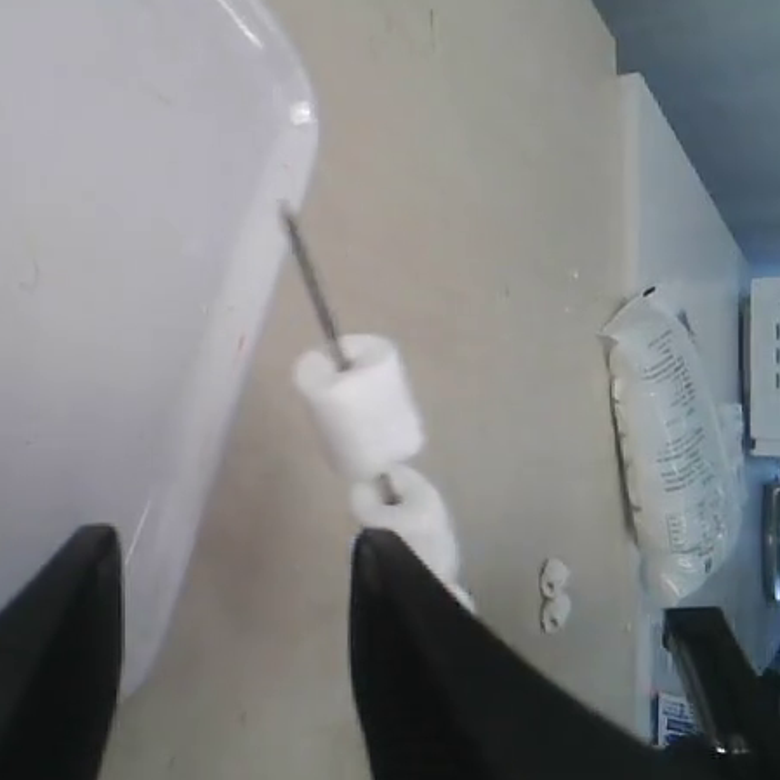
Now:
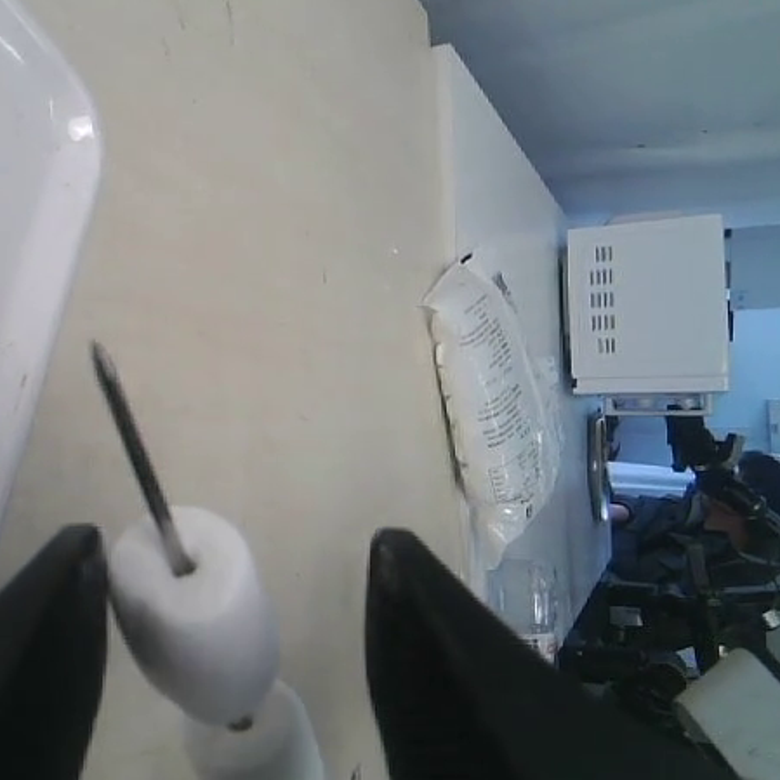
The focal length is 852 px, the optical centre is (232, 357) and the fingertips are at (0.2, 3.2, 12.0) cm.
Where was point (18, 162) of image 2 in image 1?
[246, 140]
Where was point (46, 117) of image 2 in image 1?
[271, 101]
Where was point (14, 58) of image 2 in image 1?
[250, 43]
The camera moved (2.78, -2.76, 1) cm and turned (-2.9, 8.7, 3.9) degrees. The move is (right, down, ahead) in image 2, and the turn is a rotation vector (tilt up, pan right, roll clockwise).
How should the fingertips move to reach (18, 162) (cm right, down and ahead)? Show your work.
In image 1: (246, 140)
Lens distortion: small
Corrected for the turn = (246, 140) rotated by (2.9, -8.7, -3.9) degrees = (98, 95)
Shift in x = 98 - 18 = 80 px
Pixels from centre = 98 - 232 = -134 px
Depth = (focal length * move right - pixels from centre * move ahead) / shift = (852 * 2.78 - (-134) * 1) / 80 = (2368.56 - (-134)) / 80 = 2502.56 / 80 = 31.3 cm
Right of the camera = (x - centre x) * depth / focal length = (18 - 232) * 31.3 / 852 = -7.9 cm
Down from the camera = (y - centre y) * depth / focal length = (162 - 357) * 31.3 / 852 = -7.2 cm
Offset = (right, down, depth) - fingertips = (-7.9, -7.2, 31.3) - (0.2, 3.2, 12.0) = (-8.1, -10.4, 19.3) cm
Would closing now pinch that exact spot? no
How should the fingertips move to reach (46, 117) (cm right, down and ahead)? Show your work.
In image 1: (271, 101)
Lens distortion: small
Corrected for the turn = (271, 101) rotated by (2.9, -8.7, -3.9) degrees = (121, 54)
Shift in x = 121 - 46 = 75 px
Pixels from centre = 121 - 232 = -111 px
Depth = (focal length * move right - pixels from centre * move ahead) / shift = (852 * 2.78 - (-111) * 1) / 75 = (2368.56 - (-111)) / 75 = 2479.56 / 75 = 33.1 cm
Right of the camera = (x - centre x) * depth / focal length = (46 - 232) * 33.1 / 852 = -7.2 cm
Down from the camera = (y - centre y) * depth / focal length = (117 - 357) * 33.1 / 852 = -9.3 cm
Offset = (right, down, depth) - fingertips = (-7.2, -9.3, 33.1) - (0.2, 3.2, 12.0) = (-7.4, -12.5, 21.1) cm
Would closing now pinch that exact spot? no
